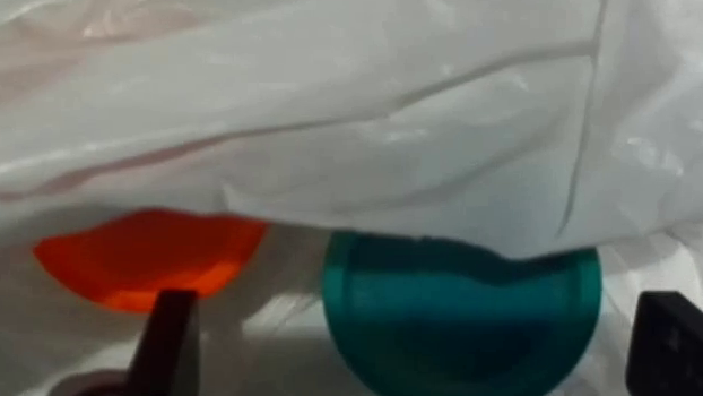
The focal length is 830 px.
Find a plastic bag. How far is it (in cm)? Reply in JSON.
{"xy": [617, 45], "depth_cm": 13.4}
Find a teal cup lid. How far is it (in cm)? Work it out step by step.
Pixel: (462, 326)
Edges: (327, 322), (589, 340)
Apparent size = sqrt((589 - 327)**2 + (340 - 322)**2) = 263 px
Actual size ~ 5.0 cm
Depth = focal length * actual size / apparent size = 830 * 5.0 / 263 = 15.8 cm
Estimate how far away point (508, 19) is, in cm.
13.2
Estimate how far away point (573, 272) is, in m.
0.158
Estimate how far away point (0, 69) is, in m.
0.145
